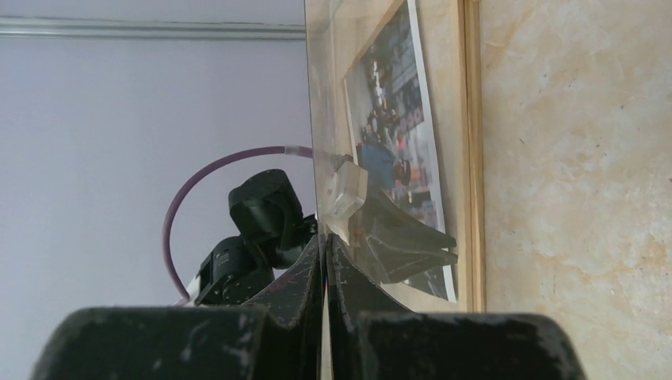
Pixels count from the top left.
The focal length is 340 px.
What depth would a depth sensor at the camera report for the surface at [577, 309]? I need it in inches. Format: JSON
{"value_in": 11}
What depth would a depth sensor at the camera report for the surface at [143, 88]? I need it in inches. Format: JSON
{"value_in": 31}
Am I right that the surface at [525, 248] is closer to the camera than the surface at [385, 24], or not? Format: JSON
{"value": true}
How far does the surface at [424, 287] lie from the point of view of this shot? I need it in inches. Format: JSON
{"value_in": 19}
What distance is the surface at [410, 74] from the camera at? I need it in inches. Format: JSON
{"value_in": 18}
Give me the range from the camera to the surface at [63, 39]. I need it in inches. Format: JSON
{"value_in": 29}
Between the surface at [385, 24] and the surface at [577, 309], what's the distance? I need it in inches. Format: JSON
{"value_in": 18}
